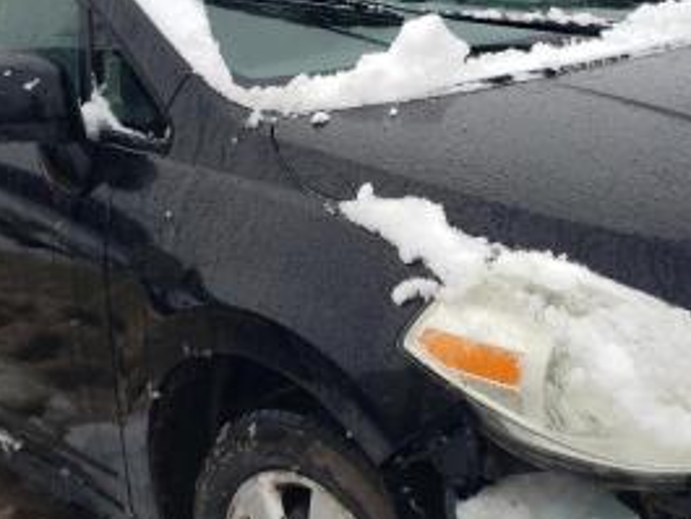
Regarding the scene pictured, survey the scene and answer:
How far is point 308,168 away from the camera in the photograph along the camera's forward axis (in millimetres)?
2151

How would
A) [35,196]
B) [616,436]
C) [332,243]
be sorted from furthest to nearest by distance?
[35,196] > [332,243] > [616,436]

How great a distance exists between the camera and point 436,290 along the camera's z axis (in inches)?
74.1

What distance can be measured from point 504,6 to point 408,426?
4.10 ft

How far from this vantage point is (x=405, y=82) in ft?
7.68

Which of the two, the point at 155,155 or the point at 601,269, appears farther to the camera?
the point at 155,155

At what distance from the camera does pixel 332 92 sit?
231 centimetres

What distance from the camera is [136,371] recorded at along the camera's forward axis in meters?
2.46

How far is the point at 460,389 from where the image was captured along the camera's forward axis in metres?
1.82

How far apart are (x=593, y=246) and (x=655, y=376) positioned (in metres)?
0.23

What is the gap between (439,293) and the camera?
1.88m

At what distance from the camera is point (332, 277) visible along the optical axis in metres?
2.02

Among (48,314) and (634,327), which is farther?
(48,314)

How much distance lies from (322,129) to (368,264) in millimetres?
343

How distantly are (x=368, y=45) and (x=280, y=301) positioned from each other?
67 centimetres

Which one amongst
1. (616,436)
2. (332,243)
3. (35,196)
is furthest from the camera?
(35,196)

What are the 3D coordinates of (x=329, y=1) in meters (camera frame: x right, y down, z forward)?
(-0.03, -0.53, 2.62)

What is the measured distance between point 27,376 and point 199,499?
2.17 feet

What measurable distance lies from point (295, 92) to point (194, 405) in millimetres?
628

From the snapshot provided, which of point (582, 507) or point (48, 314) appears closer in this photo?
point (582, 507)

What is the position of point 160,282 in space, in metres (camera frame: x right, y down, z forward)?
(-0.34, 0.04, 2.34)

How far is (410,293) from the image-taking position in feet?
6.27

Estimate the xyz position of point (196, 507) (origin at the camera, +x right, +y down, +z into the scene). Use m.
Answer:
(-0.28, 0.47, 2.42)
